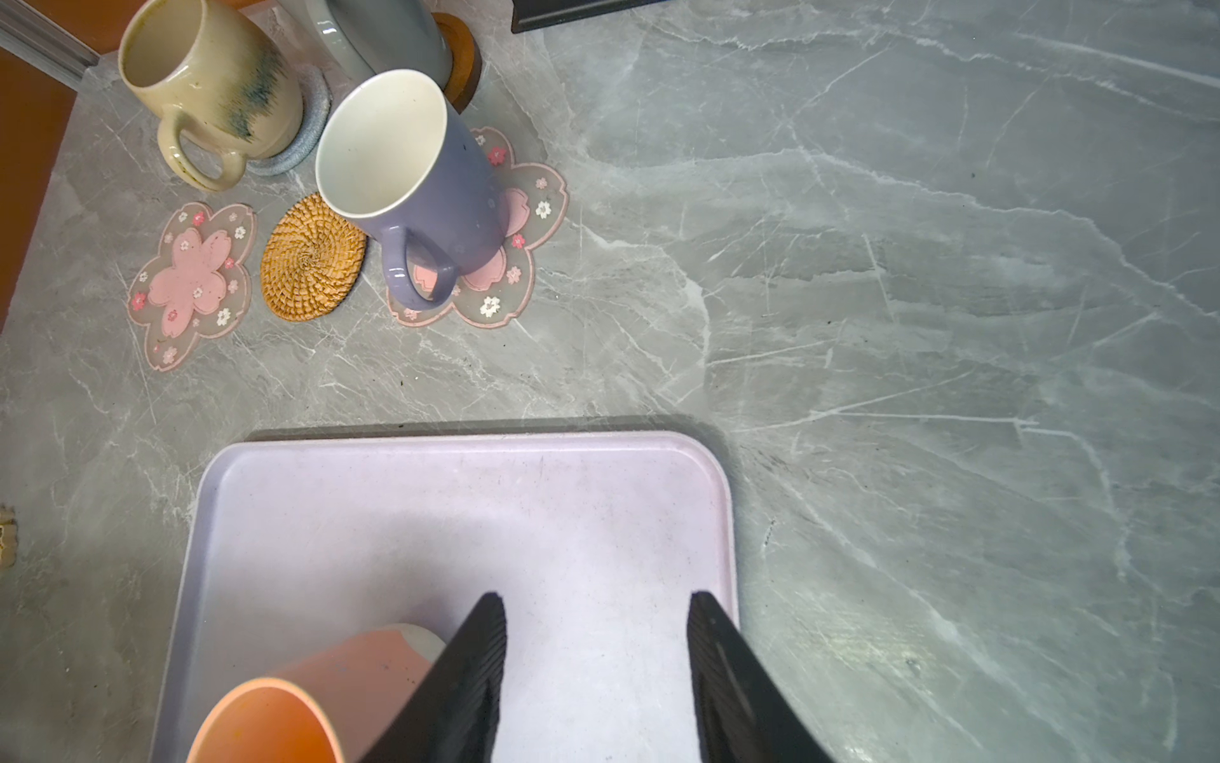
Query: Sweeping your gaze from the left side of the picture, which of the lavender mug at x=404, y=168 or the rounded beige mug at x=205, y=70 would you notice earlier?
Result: The rounded beige mug.
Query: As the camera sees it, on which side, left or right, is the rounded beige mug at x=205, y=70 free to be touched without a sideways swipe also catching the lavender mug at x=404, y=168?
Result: Left.
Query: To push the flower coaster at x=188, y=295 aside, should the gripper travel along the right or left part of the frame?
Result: Left.
